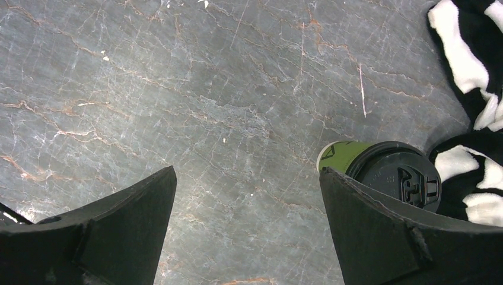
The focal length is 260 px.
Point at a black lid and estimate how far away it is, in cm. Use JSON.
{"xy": [398, 172], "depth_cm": 22.5}
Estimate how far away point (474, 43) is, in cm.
31.8
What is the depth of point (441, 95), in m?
0.346
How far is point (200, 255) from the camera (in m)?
0.337
